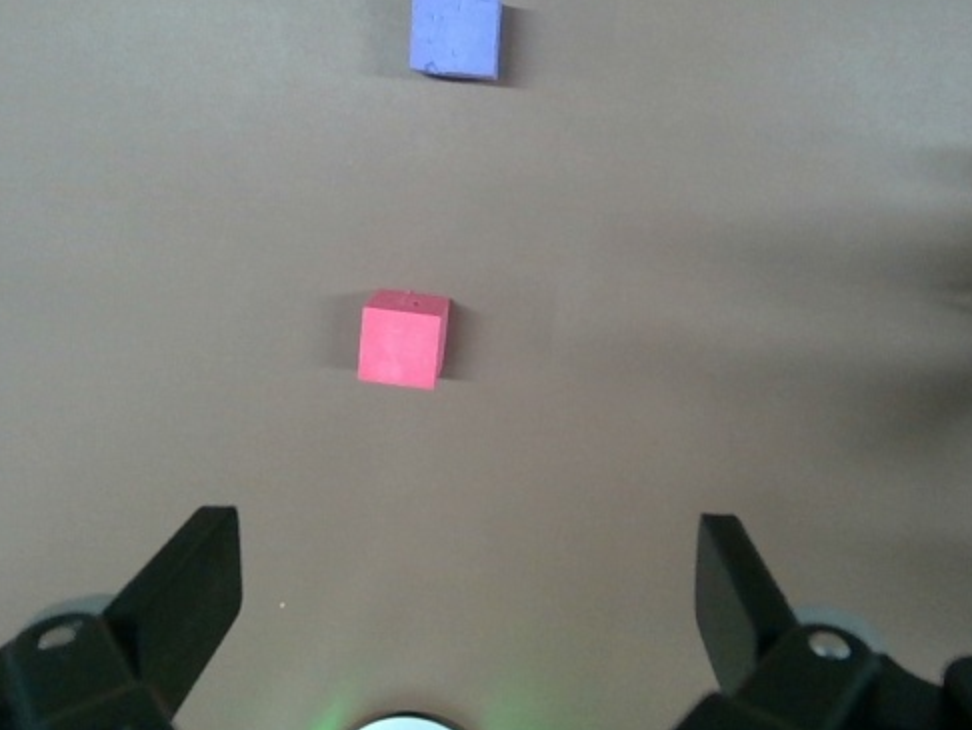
How close are the fingertips to the block seen at (x=457, y=21), distance-wise?
Answer: I estimate 44.8 centimetres.
How big is the sideways gap from the hand to the red-pink cube, and which way?
Answer: Close to 7.7 centimetres left.
Along the approach axis only, how far from the fingertips to the red-pink cube?
Answer: Roughly 41.9 centimetres ahead of the tips.
